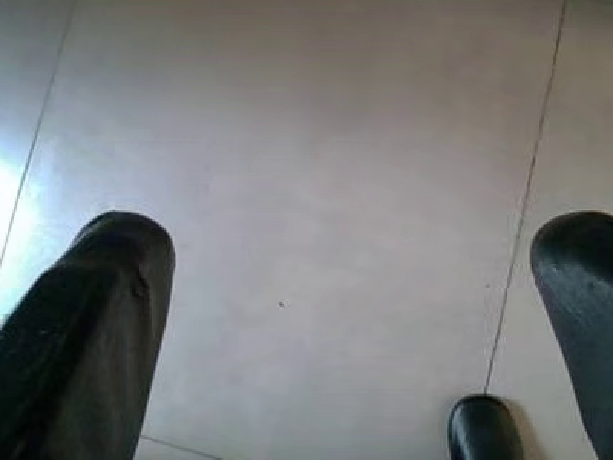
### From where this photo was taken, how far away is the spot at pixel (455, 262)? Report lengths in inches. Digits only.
25.3

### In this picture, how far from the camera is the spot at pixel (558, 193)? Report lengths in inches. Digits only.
24.8

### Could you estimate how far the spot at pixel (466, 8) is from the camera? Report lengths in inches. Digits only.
26.2

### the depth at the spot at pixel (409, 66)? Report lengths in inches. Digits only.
26.3

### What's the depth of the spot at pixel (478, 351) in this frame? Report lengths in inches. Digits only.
24.9

